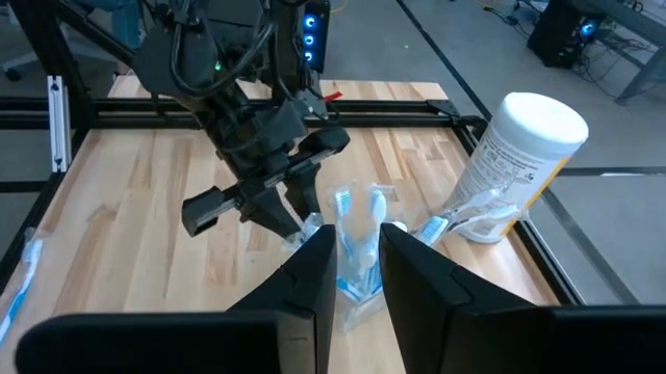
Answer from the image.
Operator: Is distance camera to the surface at <469, 259> smaller than 0.91 m? Format: JSON
Robot: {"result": true}
Operator: Is distance camera to the surface at <30, 60> smaller than 4 m? Format: JSON
Robot: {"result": true}
Operator: Is distance camera to the surface at <235, 168> smaller than 0.6 m? Format: JSON
Robot: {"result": true}
